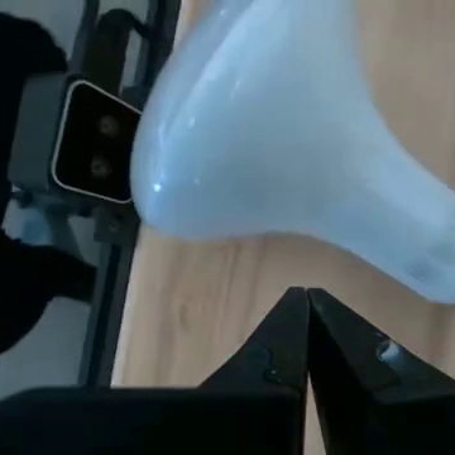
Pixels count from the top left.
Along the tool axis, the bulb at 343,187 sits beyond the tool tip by 0.006m.
